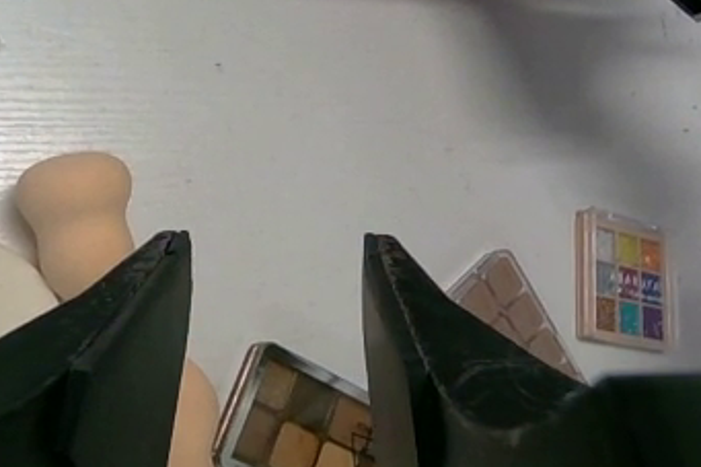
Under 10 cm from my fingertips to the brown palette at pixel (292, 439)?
No
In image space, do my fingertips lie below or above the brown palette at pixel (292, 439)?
Above
